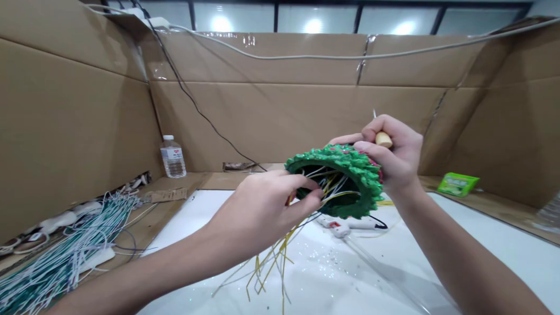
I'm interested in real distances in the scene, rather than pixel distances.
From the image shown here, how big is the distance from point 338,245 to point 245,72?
2.263 ft

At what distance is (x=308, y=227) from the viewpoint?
1.219ft

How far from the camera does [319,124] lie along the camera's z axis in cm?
65.2

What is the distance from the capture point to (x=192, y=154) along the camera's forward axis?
665 mm

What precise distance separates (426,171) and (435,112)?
31.8cm

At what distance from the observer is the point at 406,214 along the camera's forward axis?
0.699 ft

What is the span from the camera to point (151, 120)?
0.58m

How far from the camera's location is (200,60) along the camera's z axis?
557mm

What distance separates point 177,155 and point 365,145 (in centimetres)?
62.2

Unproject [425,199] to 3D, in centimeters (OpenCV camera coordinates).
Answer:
(16.1, 6.3, 19.7)

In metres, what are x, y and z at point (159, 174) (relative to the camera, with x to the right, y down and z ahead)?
(-0.470, 0.089, 0.603)

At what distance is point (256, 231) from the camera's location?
0.369ft

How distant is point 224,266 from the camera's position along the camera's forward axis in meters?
0.11

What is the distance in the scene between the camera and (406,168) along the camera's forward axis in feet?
0.55

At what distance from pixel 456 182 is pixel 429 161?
0.20m

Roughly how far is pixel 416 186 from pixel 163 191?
1.953ft

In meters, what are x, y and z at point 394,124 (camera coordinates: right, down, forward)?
(0.111, -0.042, 0.182)
